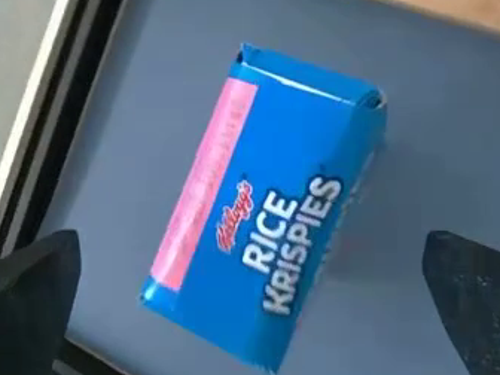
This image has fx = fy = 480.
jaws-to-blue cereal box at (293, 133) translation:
0.9 centimeters right, 2.4 centimeters up and 1.3 centimeters forward
